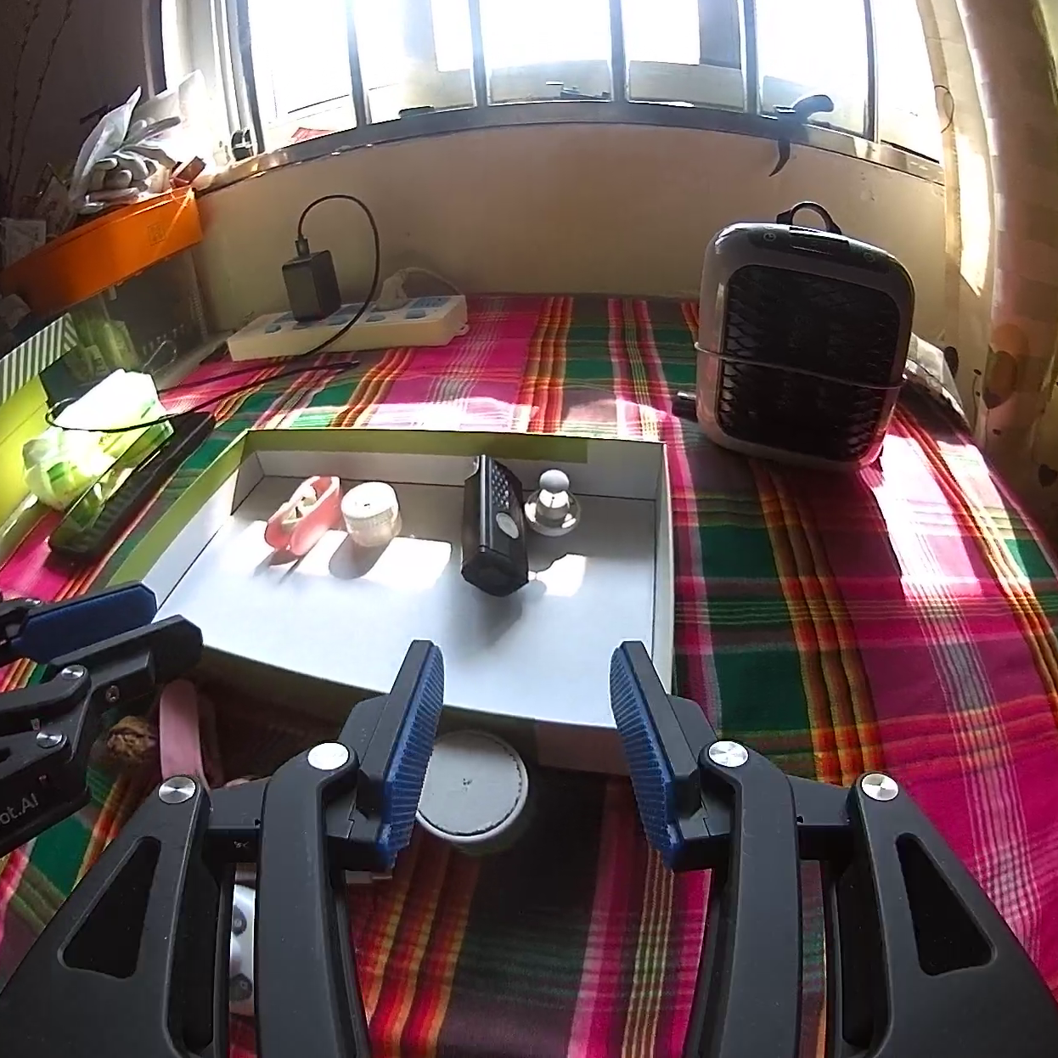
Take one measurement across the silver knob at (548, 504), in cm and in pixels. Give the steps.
Real size: about 2.4 cm
Opposite edges: (524, 514), (573, 495)
Size in the image = sqrt((573 - 524)^2 + (514 - 495)^2) = 53 px
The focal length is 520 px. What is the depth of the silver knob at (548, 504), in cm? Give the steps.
Depth = focal length * real size / size in the image = 520 * 2.4 / 53 = 23.5 cm
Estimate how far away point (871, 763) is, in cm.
14.5
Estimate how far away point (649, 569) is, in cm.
22.5
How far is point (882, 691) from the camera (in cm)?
16.6
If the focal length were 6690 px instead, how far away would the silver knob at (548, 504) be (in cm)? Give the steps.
Depth = focal length * real size / size in the image = 6690 * 2.4 / 53 = 302.9 cm
